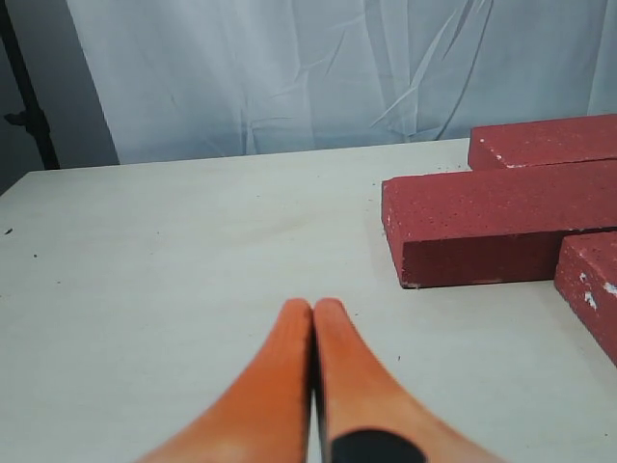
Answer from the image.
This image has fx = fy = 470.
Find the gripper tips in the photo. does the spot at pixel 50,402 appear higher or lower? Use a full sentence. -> In the photo, the spot at pixel 50,402 appears lower than the gripper tips.
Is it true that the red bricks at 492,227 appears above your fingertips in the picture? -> Yes.
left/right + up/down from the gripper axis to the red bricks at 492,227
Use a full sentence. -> The gripper should go 15.2 centimetres to the right and 8.1 centimetres down.
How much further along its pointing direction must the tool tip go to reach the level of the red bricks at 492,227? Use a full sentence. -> The forward offset of the red bricks at 492,227 from the gripper's fingertips along the tool axis is 26.6 centimetres.
